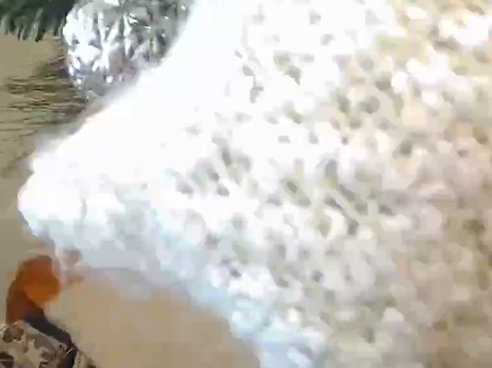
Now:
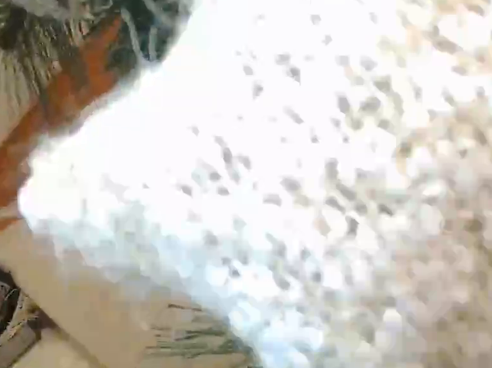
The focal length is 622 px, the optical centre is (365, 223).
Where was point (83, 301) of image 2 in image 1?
[139, 360]
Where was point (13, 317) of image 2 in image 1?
out of view
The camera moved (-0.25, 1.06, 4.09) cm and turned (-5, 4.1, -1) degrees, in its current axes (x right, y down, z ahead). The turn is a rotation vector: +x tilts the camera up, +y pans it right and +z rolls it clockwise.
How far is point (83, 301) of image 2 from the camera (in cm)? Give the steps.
Same point in image 1: (139, 360)
Lens distortion: too large to triangulate
Depth ≈ 142.0 cm
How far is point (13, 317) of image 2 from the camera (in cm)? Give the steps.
Same point in image 1: out of view, so can't triangulate
Depth ≈ 144.0 cm
